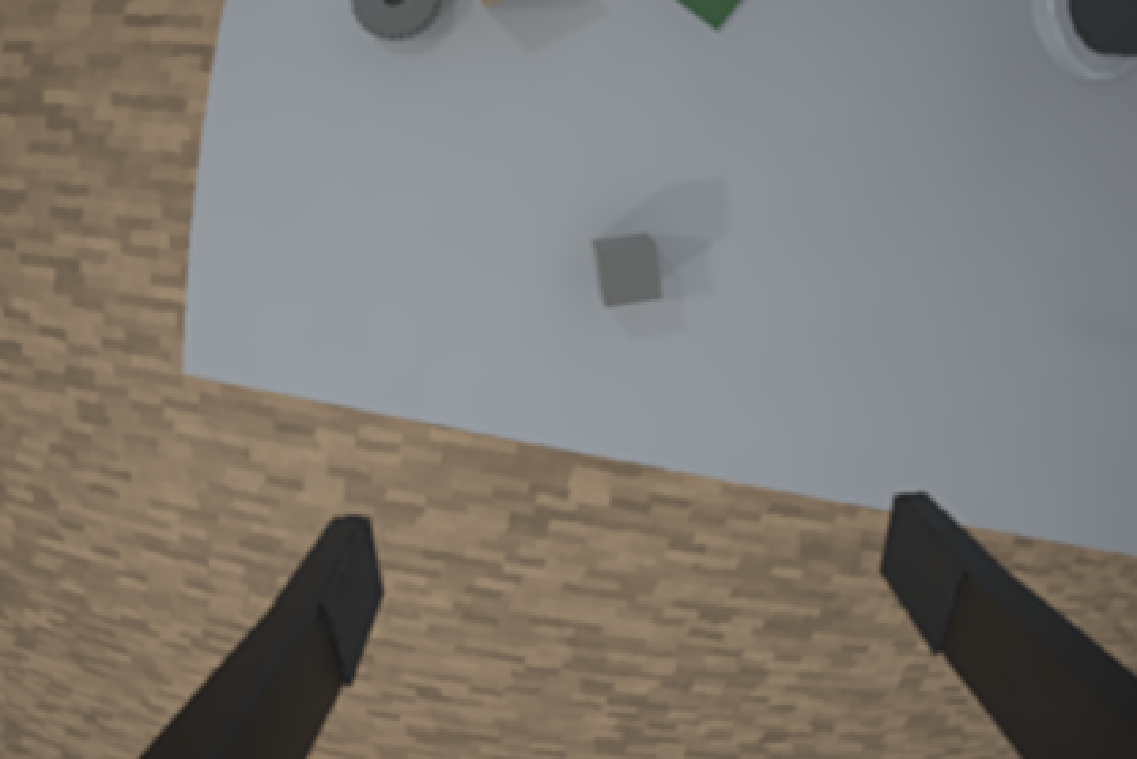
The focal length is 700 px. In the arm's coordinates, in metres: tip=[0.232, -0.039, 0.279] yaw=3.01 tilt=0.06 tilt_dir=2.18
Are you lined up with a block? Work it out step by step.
Block: at (626, 270)
Spot straight below the gripper: (560, 236)
Offset right in the picture ~ 0.033 m
Offset up in the picture ~ -0.014 m
Picture right, in the arm's axes = (cos(yaw), sin(yaw)) = (cos(3.01), sin(3.01)) = (-0.991, 0.131)
Picture up, in the arm's axes = (-sin(yaw), cos(yaw)) = (-0.131, -0.991)
Move = offset right * picture right + offset up * picture up = 0.033 * (-0.991, 0.131) + (-0.014) * (-0.131, -0.991) = (-0.031, 0.018) m
Target = tip + move = (0.232, -0.039) + (-0.031, 0.018) = (0.201, -0.021) m
Length of the move = sqrt((-0.031)**2 + 0.018**2) = 0.036 m
Lined up (within 0.02 m)? 0.036 >= 0.02, so no
